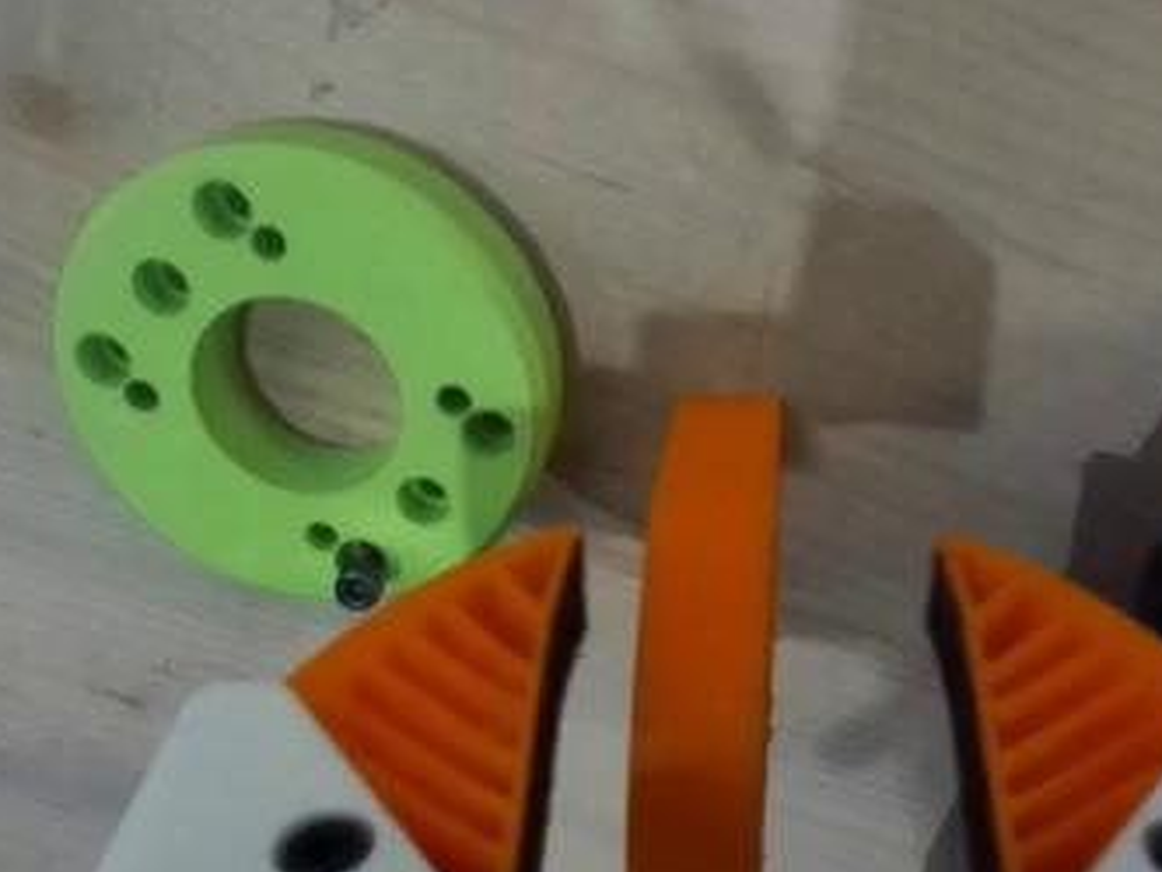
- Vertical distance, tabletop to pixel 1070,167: 0.0 inches
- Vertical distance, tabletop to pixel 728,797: 3.7 inches
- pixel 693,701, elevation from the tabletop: 3.4 inches
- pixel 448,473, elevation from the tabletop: 0.8 inches
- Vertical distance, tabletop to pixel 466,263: 0.7 inches
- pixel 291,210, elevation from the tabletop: 0.8 inches
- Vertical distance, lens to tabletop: 8.8 inches
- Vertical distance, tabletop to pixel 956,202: 0.0 inches
